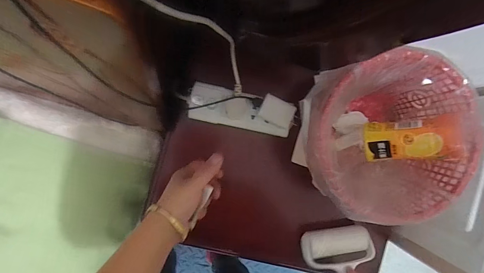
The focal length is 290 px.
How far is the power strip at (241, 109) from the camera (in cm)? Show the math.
Edge pixels: (187, 98), (293, 119)
True span ≈ 17.3 cm
Span in pixels = √((293 - 187)² + (119 - 98)²) = 108 px
Distance from the camera = focal length × true span / span in pixels = 290 × 17.3 / 108 = 46.5 cm
